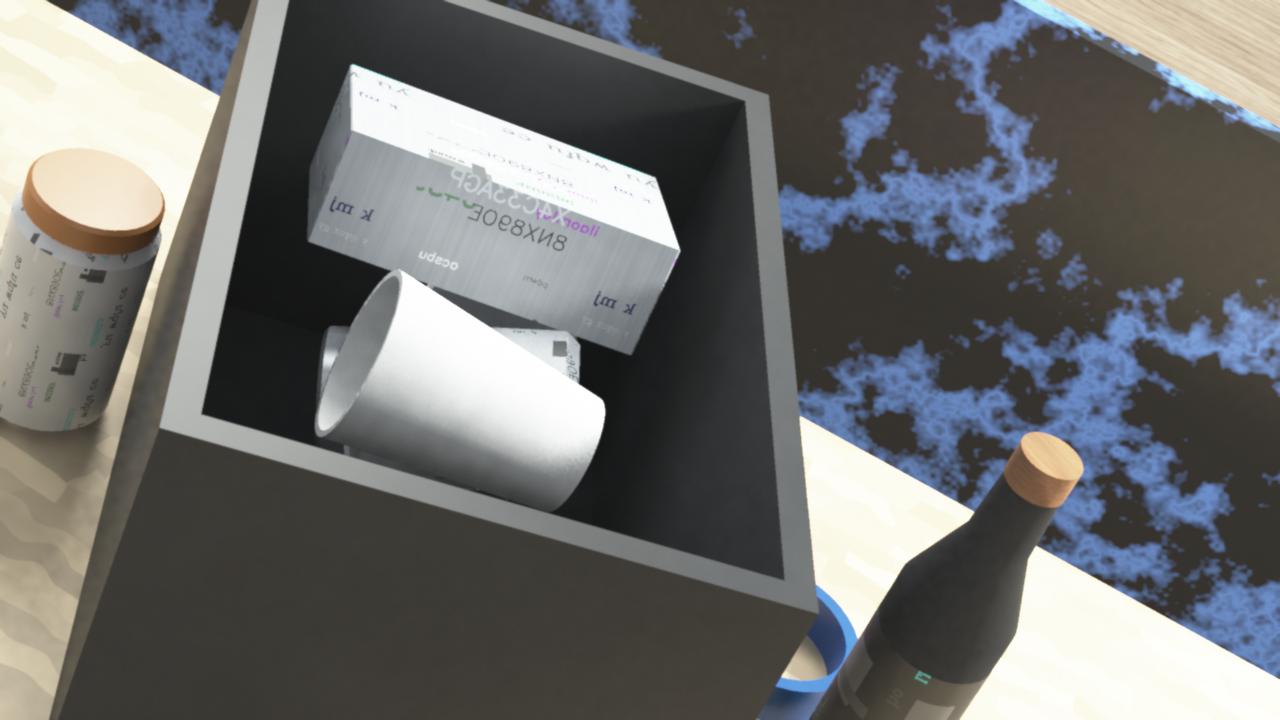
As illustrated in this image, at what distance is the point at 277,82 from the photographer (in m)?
1.21

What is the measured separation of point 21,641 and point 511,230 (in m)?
0.28

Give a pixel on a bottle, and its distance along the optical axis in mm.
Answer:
(955,600), 1084 mm

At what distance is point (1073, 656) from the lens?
1.35 metres

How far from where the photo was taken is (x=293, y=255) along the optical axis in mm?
1278

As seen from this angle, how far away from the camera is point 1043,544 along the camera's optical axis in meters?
1.65

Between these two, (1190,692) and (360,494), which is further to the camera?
(1190,692)

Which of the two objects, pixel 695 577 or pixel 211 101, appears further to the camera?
pixel 211 101

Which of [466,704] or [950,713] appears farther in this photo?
[950,713]

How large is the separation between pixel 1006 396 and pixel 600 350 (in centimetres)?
38.8

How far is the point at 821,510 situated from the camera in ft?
4.47

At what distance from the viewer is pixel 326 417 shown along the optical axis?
103.7 centimetres

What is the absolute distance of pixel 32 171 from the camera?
1.11m

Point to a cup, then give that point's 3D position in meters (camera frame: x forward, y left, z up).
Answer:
[456,399], at (1.000, 0.076, -0.016)

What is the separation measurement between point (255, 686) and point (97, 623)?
67mm

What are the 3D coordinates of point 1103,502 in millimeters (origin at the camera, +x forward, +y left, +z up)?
(1615, -308, -95)

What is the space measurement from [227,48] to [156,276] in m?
0.41

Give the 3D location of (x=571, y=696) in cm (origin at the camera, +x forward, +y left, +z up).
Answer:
(96.2, 2.7, -13.3)

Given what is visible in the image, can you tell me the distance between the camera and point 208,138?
121.5cm
